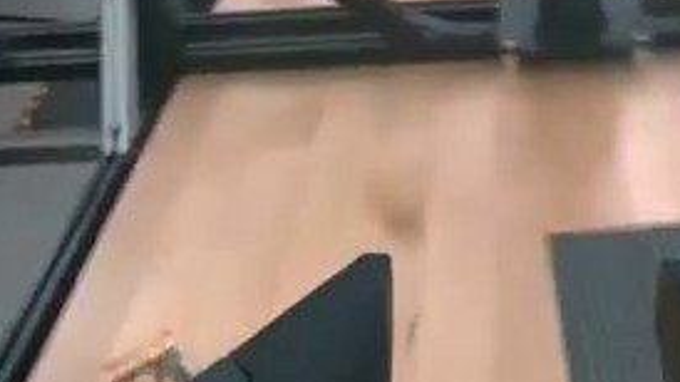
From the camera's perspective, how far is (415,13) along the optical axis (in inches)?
27.15

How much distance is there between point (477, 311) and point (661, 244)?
128mm

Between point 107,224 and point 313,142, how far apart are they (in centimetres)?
16.0

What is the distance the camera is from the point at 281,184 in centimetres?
60.3

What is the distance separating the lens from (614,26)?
63.3cm

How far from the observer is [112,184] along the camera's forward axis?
2.090 feet

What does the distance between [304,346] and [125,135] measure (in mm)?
613

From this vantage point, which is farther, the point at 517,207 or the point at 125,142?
the point at 125,142

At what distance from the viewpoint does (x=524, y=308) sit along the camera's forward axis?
1.557 feet

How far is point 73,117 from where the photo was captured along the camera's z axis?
70.9 centimetres

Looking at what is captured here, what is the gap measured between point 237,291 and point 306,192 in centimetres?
9.7

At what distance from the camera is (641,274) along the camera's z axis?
476 millimetres

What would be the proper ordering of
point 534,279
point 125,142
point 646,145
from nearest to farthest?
point 534,279 < point 646,145 < point 125,142

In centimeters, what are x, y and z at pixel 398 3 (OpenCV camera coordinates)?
(5.2, -16.1, 68.4)

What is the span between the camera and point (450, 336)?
1.549 ft

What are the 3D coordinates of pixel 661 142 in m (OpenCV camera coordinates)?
(0.235, -0.035, 0.559)

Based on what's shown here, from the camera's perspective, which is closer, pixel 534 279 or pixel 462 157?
pixel 534 279

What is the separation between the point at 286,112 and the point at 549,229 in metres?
0.252

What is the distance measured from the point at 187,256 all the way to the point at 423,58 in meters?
0.267

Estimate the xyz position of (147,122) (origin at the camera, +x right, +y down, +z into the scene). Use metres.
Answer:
(-0.155, -0.057, 0.691)

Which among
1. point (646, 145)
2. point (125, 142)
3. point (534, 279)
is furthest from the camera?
point (125, 142)

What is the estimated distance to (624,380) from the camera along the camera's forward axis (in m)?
0.426
